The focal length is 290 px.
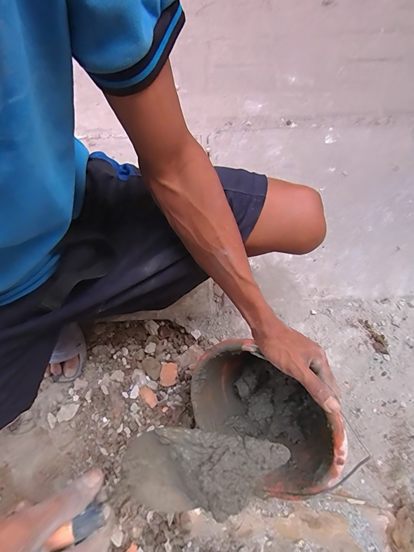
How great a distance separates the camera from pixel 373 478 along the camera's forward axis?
1.740ft

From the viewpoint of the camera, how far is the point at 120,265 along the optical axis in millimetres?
404

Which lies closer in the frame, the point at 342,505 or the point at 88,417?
the point at 342,505

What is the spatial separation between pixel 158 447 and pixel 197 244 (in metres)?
0.223

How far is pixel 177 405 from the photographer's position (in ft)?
1.984

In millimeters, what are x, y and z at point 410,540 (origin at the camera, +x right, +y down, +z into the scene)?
(337, 438, 477)

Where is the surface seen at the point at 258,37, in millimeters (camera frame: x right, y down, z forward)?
(185, -848, 1024)

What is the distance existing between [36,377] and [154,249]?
28.8 cm

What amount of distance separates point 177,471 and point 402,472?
1.638ft

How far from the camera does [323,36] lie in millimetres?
1047

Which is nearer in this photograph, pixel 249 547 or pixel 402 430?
pixel 249 547

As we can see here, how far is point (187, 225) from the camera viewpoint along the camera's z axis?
33.8 cm

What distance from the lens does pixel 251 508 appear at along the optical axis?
52.0cm

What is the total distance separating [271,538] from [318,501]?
103 millimetres

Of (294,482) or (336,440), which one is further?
(294,482)

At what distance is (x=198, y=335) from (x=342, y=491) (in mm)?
388

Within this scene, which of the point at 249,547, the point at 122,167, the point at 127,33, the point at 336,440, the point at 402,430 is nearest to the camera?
the point at 127,33

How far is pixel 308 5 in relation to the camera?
1.089 m

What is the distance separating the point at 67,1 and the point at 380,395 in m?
0.752

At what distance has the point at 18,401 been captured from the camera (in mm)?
419

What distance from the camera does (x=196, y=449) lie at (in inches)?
11.01

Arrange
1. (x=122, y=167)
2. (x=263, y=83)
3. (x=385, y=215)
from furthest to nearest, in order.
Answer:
1. (x=263, y=83)
2. (x=385, y=215)
3. (x=122, y=167)

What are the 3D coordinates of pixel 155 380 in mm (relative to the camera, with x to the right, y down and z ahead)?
(-114, 229, 632)
